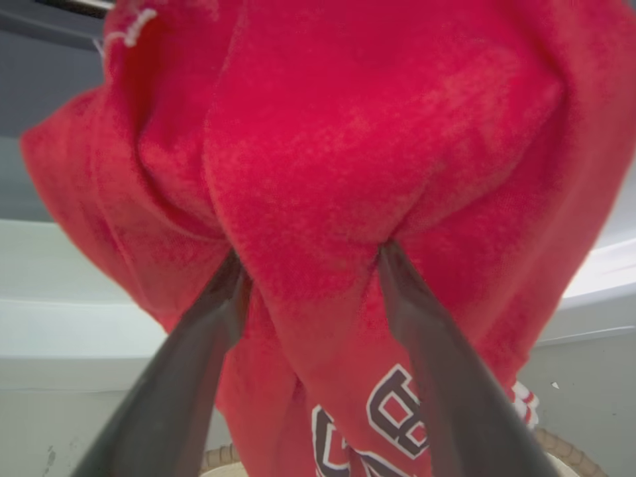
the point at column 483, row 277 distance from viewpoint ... 9.9 cm
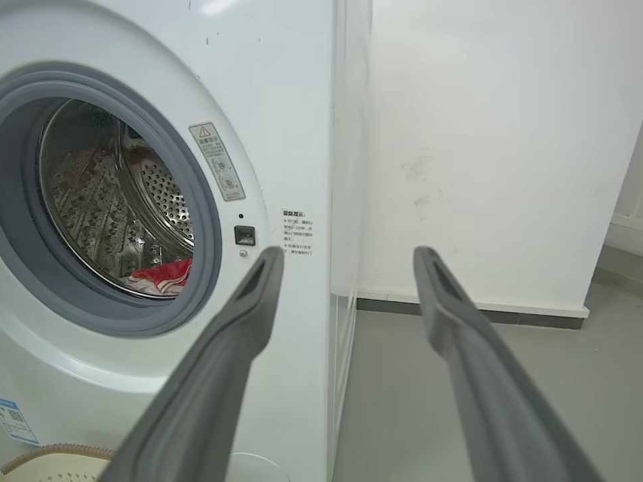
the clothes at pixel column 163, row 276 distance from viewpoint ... 61.5 cm
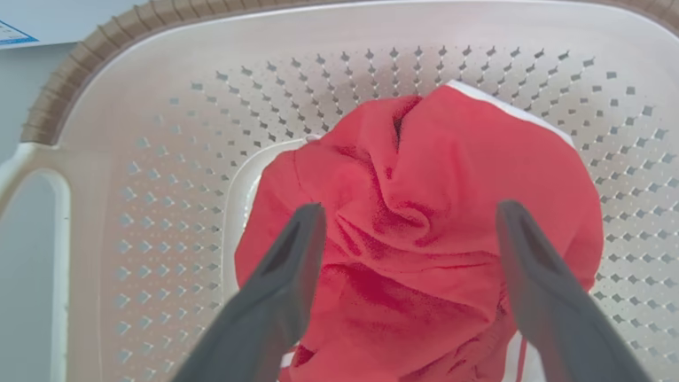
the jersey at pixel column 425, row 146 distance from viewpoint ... 19.1 cm
